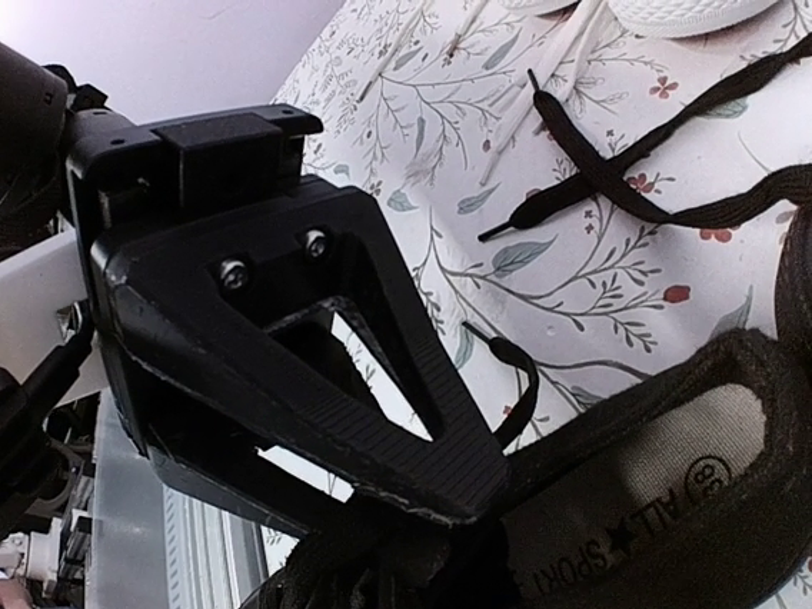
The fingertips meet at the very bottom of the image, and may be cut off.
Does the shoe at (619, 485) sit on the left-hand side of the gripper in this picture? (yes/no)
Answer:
No
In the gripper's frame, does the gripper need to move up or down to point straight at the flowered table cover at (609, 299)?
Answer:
Up
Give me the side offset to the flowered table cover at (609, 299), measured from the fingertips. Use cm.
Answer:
Right 8.7 cm
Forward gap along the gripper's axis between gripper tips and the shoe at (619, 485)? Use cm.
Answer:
2.4 cm
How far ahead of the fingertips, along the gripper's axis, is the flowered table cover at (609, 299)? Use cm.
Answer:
8.3 cm
